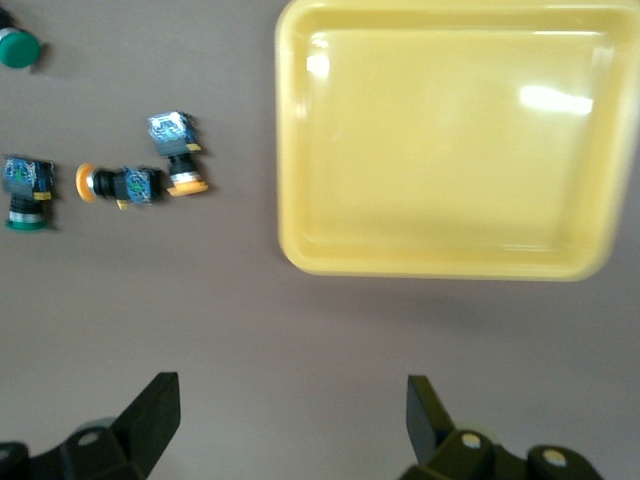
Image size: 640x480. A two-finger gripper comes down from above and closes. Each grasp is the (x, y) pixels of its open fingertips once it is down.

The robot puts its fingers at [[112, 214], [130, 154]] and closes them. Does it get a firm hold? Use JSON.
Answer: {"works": true}

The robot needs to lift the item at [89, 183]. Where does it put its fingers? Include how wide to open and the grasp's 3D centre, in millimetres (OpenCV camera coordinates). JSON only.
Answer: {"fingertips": [[108, 160], [135, 208]], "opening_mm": 57, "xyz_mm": [-219, -62, 420]}

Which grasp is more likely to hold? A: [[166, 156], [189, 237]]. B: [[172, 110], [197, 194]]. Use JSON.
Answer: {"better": "B", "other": "finger_hits_object"}

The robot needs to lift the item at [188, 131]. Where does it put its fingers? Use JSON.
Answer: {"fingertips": [[156, 158], [211, 149]]}

